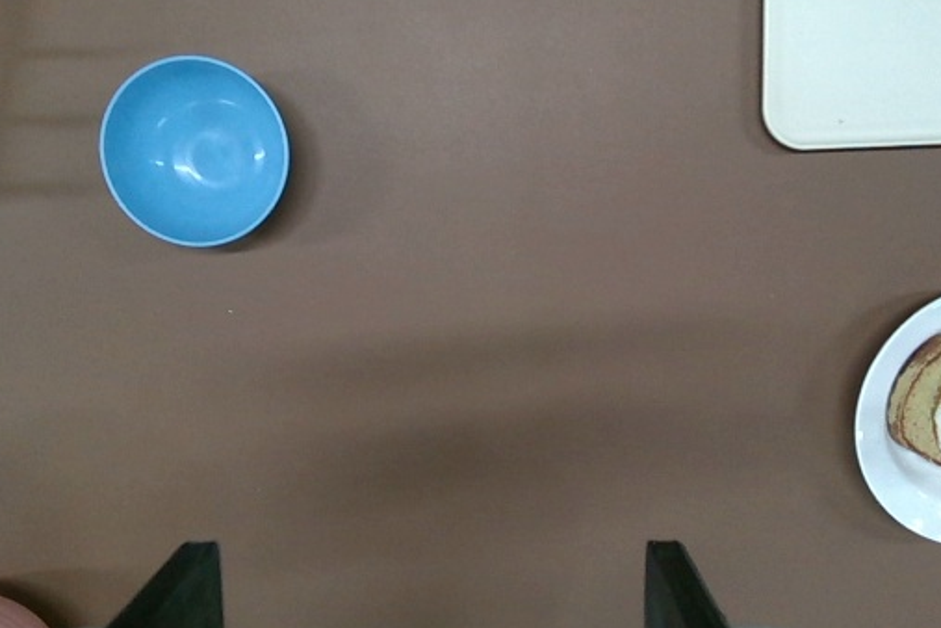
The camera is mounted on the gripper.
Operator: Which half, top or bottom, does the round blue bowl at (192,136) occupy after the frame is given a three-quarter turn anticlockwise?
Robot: top
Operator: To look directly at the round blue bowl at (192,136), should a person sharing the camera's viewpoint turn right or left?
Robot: left
